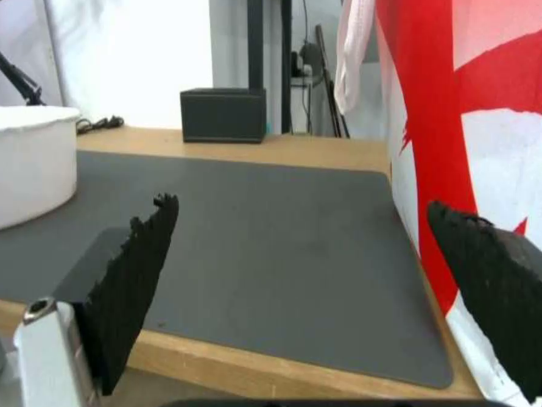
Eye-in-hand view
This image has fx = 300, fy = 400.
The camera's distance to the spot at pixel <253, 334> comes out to 24.9 centimetres.
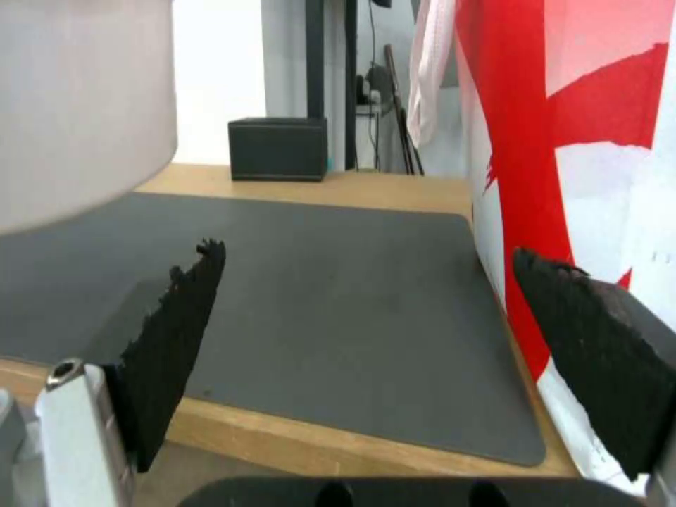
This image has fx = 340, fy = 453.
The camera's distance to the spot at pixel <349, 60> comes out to 139.5 centimetres.
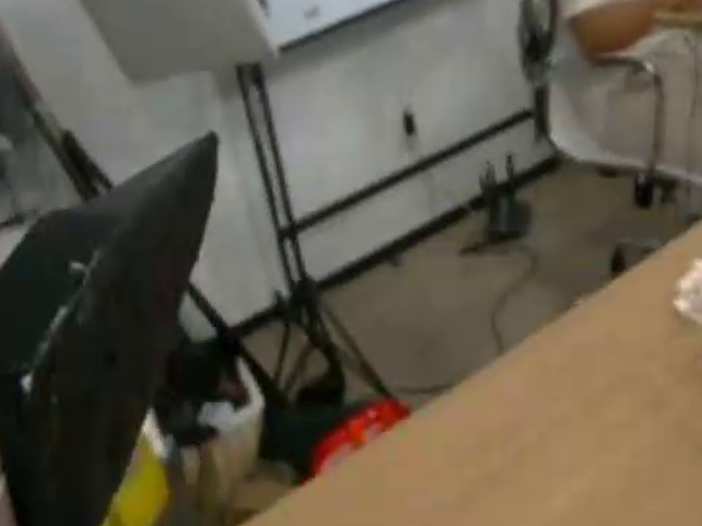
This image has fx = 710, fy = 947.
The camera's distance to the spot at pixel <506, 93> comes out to 321.9 centimetres.
